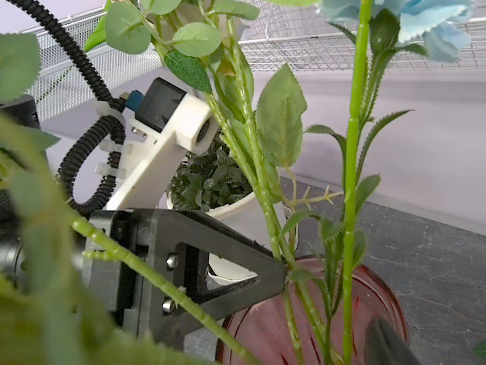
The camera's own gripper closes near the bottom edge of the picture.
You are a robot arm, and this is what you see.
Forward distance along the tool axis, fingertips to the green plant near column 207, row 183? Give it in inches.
approx. 12 in
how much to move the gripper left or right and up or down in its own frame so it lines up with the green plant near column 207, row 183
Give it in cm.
9 cm to the left and 15 cm down
